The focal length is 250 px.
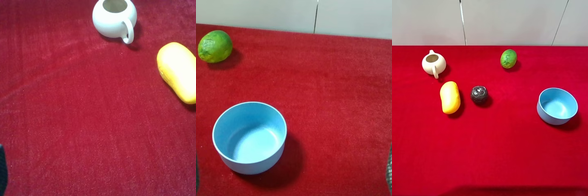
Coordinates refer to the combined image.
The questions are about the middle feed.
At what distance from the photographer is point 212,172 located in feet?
1.301

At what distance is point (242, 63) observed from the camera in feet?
1.885

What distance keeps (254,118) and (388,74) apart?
0.326 metres

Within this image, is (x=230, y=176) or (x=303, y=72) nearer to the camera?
(x=230, y=176)

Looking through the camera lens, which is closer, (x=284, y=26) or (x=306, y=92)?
(x=306, y=92)

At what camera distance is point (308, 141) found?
44.2 cm

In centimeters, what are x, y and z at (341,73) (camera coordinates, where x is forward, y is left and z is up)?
(56.8, -10.8, 5.6)

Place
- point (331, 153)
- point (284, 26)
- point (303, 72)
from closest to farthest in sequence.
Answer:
point (331, 153) < point (303, 72) < point (284, 26)

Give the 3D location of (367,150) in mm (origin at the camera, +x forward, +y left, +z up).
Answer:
(438, -127, -90)

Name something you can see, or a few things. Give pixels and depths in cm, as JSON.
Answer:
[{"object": "blue bowl", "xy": [220, 126], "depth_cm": 40.0}]

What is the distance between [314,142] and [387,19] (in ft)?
1.322

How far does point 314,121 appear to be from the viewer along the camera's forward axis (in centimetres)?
47.3

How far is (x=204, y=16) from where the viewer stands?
2.267 feet

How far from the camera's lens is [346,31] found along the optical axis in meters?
0.685

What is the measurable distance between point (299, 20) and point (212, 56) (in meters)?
0.261

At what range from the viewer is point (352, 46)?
2.092ft

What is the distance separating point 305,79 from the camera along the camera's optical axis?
550 millimetres

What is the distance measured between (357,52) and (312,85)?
167mm
